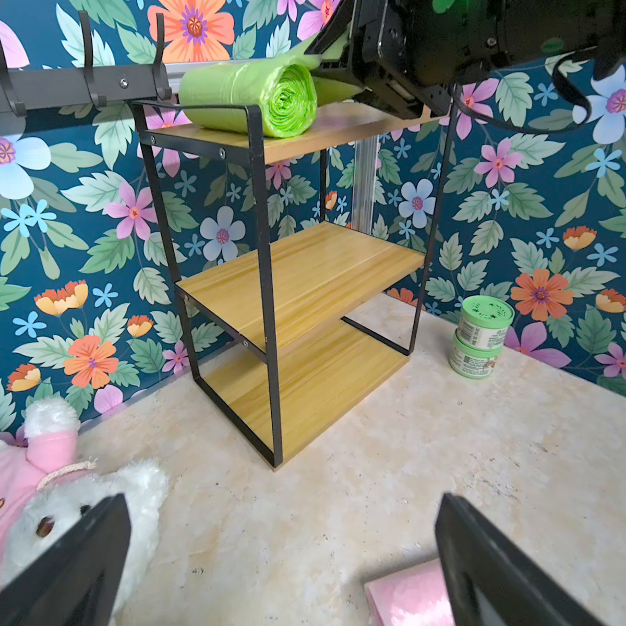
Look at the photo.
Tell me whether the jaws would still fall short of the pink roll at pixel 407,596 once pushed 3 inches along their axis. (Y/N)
Y
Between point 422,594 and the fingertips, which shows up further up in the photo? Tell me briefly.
In the photo, the fingertips appear further up.
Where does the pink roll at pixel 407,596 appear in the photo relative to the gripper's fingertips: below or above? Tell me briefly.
In the photo, the pink roll at pixel 407,596 is below the gripper's fingertips.
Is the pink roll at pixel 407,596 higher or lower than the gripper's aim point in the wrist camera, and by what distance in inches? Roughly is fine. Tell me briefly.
Moving 9 inches down aligns it.
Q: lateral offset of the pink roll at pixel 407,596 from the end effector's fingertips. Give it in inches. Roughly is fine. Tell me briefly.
Estimate: 4 inches to the right.
